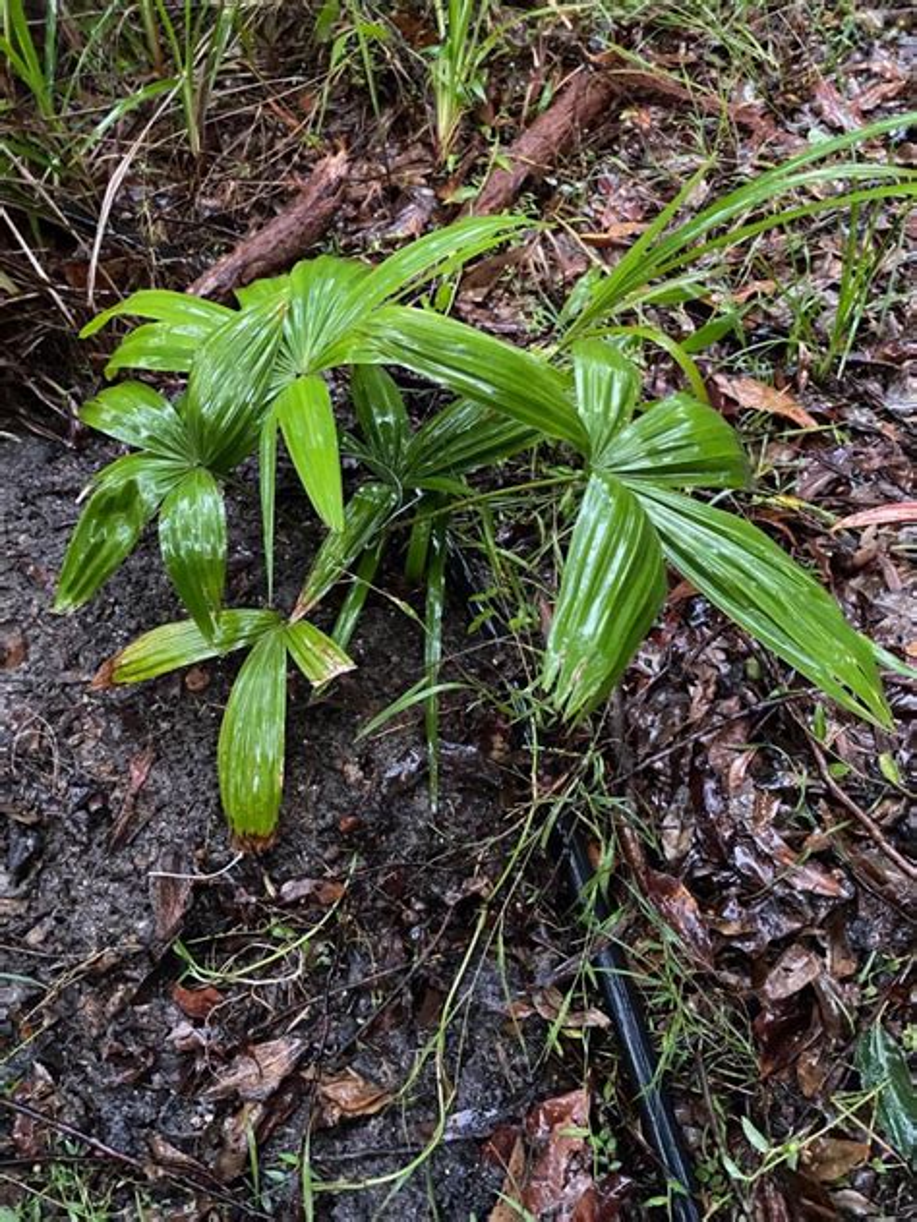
The green leaf at (x=769, y=598) — how wide is it in reality (mm)? Answer in a sentence.
To fit around the green leaf at (x=769, y=598), the fingers should spread 58 mm.
how long is the thing, the green leaf at (x=769, y=598)
(Unit: mm) Answer in a sentence.
Lengthwise, the green leaf at (x=769, y=598) comes in at around 239 mm.
Give your best guess for how wide the fallen dry leaf at (x=558, y=1157) is. (Unit: mm) Answer in a sentence.
Edge to edge, the fallen dry leaf at (x=558, y=1157) spans 44 mm.
What's the camera's distance to the green leaf at (x=769, y=598) (mm)? Answer in a sentence.
Looking through the camera, the green leaf at (x=769, y=598) is about 931 mm away.
Estimate the distance from the camera to the fallen dry leaf at (x=558, y=1157). (Unit: mm) Answer in a sentence.
Relative to the camera, the fallen dry leaf at (x=558, y=1157) sits at a depth of 1019 mm.
